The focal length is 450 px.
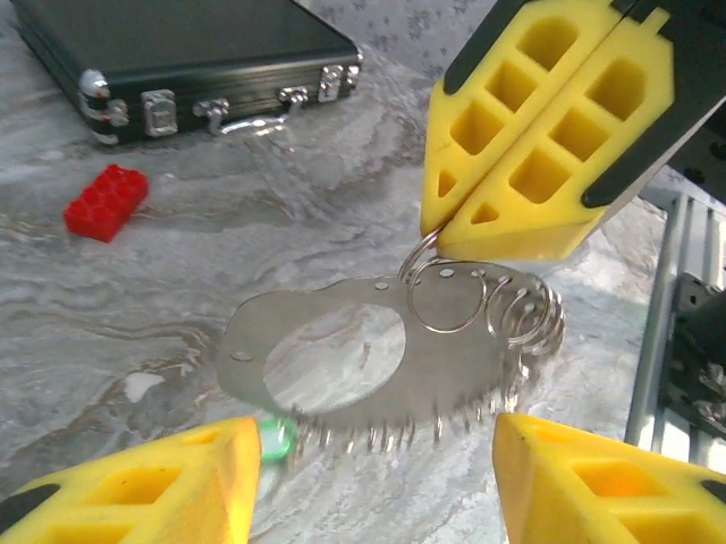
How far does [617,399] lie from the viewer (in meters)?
0.363

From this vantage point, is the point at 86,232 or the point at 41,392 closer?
the point at 41,392

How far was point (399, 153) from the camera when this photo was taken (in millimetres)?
515

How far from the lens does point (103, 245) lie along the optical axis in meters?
0.329

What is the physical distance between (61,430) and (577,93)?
0.955 ft

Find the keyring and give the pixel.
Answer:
(452, 298)

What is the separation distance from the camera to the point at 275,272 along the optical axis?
1.167ft

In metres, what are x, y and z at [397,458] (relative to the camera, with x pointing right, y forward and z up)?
(0.019, 0.284, -0.119)

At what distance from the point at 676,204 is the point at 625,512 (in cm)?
70.6

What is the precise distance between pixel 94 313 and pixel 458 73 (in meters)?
0.287

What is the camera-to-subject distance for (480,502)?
27.9 cm

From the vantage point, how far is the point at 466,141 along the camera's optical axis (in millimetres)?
113

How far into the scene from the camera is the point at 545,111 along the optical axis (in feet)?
0.324

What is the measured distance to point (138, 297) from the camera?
310mm

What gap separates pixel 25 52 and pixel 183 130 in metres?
0.202

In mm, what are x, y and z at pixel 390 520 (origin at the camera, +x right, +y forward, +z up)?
(13, 259, -145)

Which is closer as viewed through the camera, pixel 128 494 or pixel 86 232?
pixel 128 494
